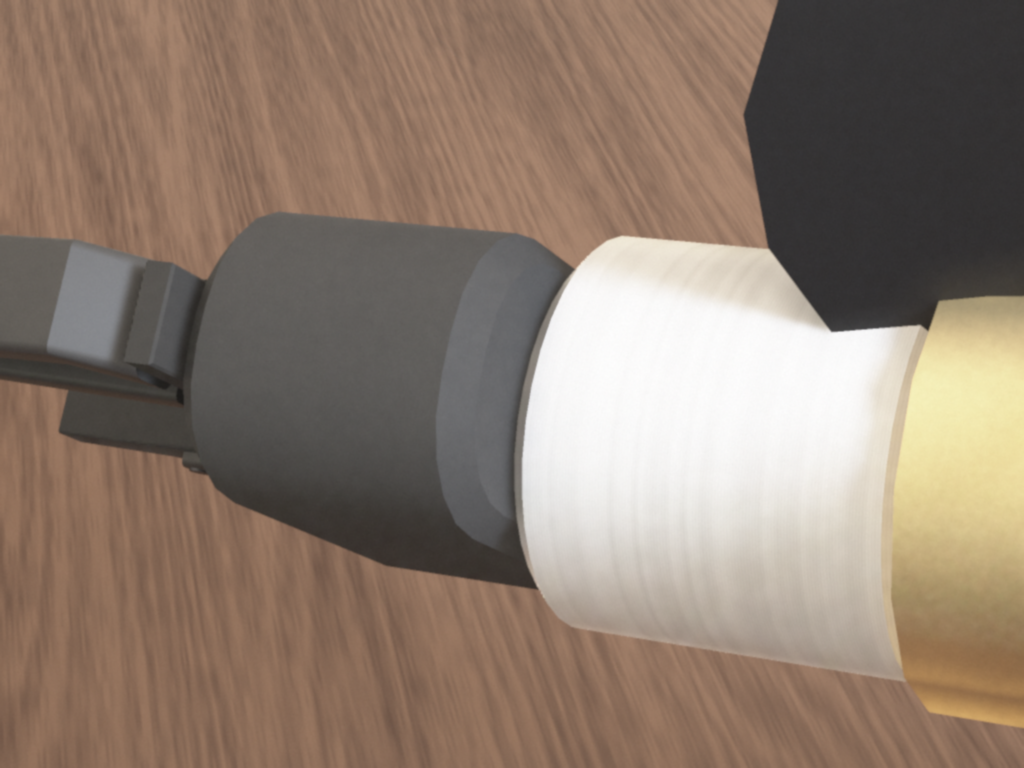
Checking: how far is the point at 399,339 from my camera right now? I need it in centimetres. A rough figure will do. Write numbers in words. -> forty-three centimetres
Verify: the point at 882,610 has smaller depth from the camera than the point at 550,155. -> yes
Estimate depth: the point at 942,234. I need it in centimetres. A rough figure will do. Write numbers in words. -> forty-one centimetres
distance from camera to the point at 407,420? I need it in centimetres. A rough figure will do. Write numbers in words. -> forty-three centimetres
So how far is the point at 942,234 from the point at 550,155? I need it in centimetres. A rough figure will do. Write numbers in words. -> seventy centimetres
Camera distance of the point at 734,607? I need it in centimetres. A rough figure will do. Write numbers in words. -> forty-three centimetres
